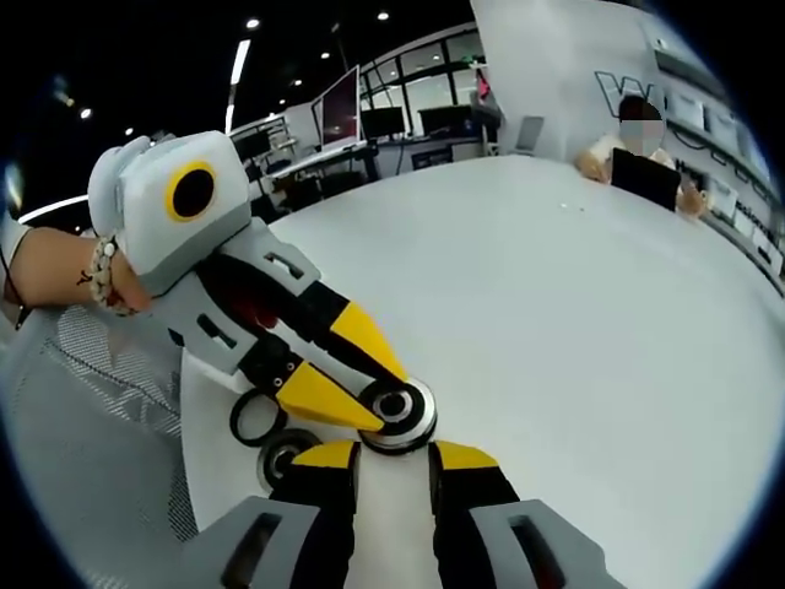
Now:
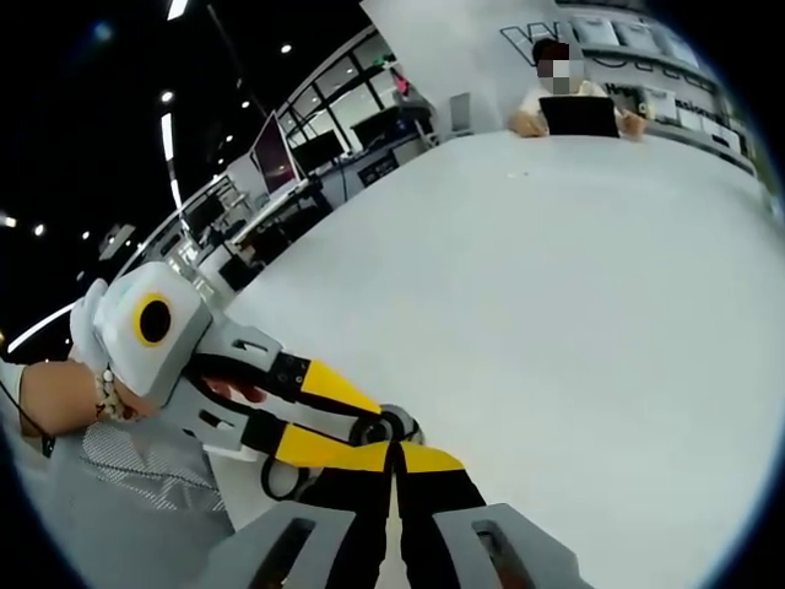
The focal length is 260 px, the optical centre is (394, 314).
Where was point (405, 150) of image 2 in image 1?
[463, 149]
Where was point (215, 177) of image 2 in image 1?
[271, 115]
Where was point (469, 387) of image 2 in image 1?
[485, 385]
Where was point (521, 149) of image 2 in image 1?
[580, 187]
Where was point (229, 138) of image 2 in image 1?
[298, 82]
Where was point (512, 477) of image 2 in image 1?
hidden
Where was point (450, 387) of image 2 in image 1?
[467, 379]
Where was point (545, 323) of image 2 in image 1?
[571, 349]
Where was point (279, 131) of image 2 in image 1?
[355, 87]
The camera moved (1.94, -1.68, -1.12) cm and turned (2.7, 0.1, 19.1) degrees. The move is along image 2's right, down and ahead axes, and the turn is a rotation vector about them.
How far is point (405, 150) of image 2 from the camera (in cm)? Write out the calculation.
Match in image 1: (463, 149)
Lens distortion: too large to triangulate
Estimated depth ≈ 194.9 cm
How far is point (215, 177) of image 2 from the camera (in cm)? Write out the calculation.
Match in image 1: (271, 115)
Lens distortion: too large to triangulate
Estimated depth ≈ 351.1 cm
